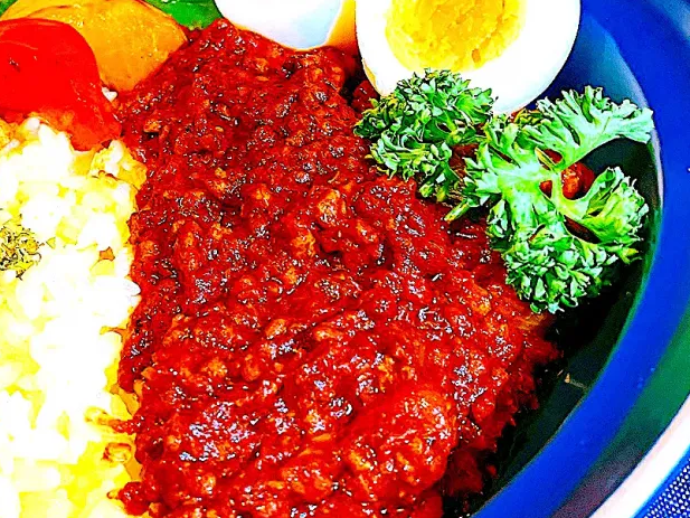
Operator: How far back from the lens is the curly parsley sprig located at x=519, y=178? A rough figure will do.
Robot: 28 centimeters
